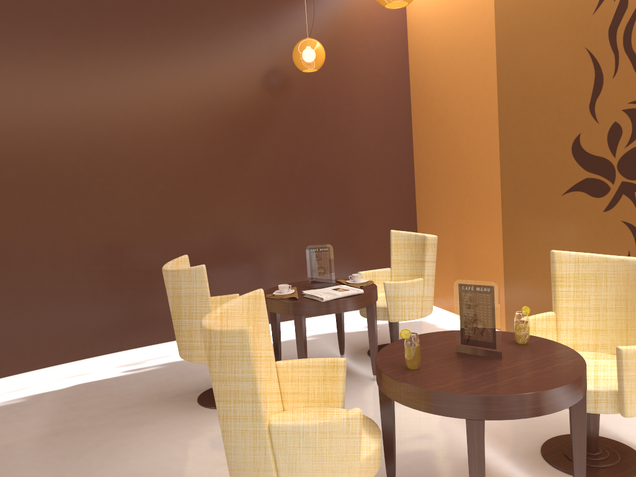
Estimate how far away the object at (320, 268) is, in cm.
422.5
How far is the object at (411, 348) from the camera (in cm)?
230.7
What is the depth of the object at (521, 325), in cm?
254.4
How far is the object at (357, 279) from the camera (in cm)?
431.2
